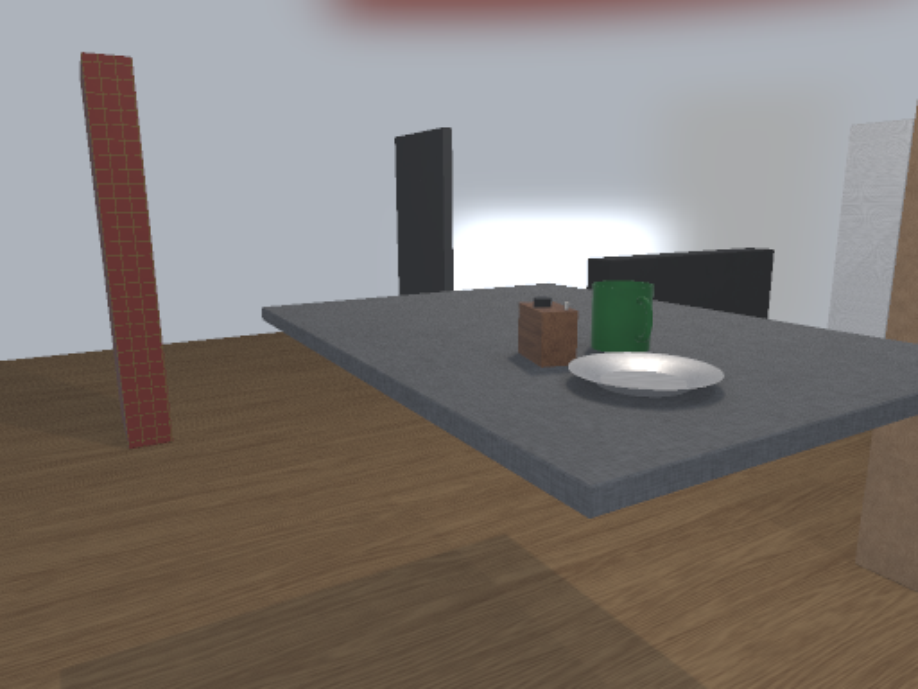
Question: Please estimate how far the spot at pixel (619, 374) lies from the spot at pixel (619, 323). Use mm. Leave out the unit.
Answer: 144

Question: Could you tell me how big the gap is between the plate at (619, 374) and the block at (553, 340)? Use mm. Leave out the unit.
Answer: 27

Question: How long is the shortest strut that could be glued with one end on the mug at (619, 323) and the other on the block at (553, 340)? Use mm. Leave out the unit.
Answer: 68

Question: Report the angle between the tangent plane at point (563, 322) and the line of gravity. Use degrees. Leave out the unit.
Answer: 1

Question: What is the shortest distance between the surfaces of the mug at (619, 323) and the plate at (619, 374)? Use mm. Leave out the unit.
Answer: 55

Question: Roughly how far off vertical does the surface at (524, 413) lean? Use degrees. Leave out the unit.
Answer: 90

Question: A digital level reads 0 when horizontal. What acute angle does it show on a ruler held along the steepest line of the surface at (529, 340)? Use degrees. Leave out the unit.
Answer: 90

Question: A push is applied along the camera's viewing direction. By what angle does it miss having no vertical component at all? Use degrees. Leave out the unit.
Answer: 12

